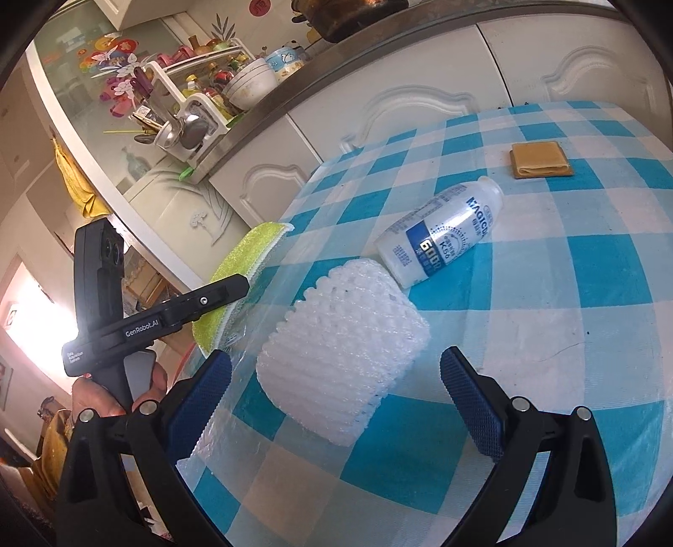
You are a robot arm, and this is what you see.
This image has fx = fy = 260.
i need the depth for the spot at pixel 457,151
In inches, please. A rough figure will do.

about 11 inches

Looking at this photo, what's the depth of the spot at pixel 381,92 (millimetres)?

about 369 millimetres

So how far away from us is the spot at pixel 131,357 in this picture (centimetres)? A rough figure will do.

about 15 centimetres

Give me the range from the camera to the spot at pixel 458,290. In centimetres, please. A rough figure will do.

about 15 centimetres

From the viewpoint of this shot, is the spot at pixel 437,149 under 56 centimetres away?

yes

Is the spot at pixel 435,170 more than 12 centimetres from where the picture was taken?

yes

